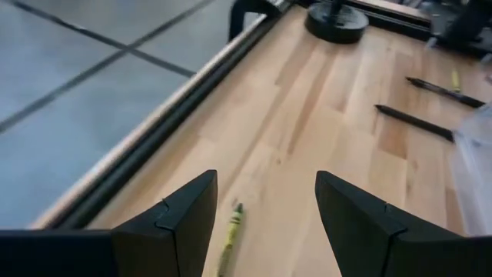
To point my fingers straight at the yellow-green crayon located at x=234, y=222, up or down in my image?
down
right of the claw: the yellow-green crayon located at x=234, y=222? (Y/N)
N
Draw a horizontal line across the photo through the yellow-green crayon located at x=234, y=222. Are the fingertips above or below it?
above
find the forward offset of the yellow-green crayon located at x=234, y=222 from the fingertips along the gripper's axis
3.9 inches
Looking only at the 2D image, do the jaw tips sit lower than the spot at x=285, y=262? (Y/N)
N
